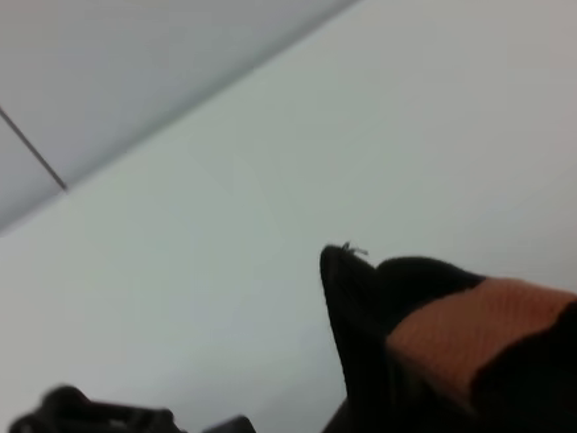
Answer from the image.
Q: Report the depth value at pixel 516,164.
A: 19.2 inches
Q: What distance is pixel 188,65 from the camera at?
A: 27.1 inches
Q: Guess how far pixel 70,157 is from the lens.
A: 27.0 inches
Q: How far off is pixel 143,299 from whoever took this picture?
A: 20.9 inches
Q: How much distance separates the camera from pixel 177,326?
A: 19.7 inches
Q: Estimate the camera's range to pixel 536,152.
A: 19.3 inches
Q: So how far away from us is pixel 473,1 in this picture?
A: 24.7 inches
